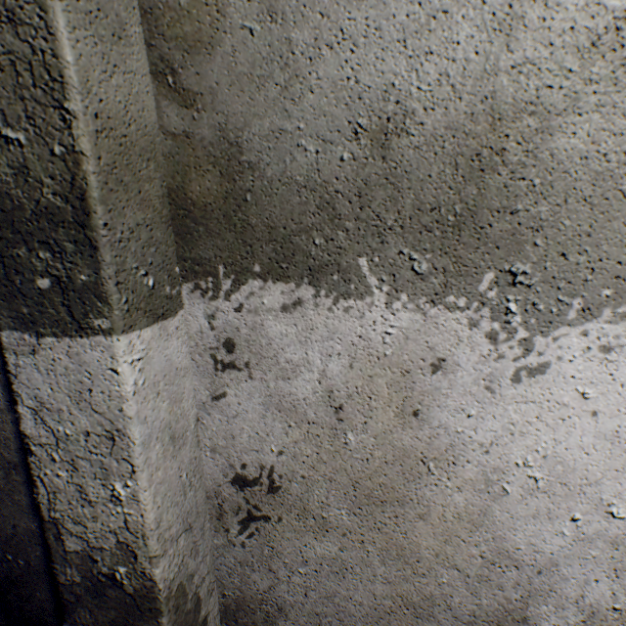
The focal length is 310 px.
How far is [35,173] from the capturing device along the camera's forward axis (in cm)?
53

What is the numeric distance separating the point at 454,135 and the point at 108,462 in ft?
3.13

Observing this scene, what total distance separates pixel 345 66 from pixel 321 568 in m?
1.22

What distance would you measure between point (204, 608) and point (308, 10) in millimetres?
1445

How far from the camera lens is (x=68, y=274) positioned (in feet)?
1.85

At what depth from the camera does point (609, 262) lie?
63 centimetres

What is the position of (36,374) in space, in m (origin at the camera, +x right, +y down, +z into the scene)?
(-0.55, 0.12, 0.62)

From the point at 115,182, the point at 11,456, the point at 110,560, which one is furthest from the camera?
the point at 11,456

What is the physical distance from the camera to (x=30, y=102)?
0.51 m

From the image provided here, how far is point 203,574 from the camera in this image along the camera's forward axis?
2.81 ft

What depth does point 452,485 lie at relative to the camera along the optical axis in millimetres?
770

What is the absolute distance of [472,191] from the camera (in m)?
0.64

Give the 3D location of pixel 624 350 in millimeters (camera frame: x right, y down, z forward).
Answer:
(656, 79, 659)

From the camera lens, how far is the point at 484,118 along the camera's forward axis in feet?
2.00

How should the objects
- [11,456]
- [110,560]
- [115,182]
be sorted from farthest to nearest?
1. [11,456]
2. [110,560]
3. [115,182]

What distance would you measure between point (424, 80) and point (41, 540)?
1.64 metres

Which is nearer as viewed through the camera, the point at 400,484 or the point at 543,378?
the point at 543,378

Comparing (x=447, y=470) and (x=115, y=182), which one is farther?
(x=447, y=470)

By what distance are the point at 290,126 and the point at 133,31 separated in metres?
0.35

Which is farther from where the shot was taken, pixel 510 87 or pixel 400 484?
pixel 400 484

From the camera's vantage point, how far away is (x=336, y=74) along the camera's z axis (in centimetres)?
63

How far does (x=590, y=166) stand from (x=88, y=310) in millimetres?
985

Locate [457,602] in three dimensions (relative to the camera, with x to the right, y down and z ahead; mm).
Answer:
(379, 759, 822)
